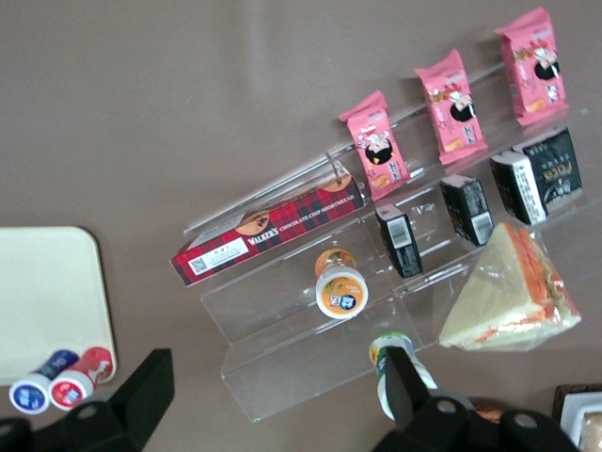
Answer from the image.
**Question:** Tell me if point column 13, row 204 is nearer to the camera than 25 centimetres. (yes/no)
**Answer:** no

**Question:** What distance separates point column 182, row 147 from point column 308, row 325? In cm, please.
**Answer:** 31.7

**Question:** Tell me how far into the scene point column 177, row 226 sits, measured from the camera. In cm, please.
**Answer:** 54.3

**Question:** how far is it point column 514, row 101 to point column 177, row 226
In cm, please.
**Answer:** 49.3

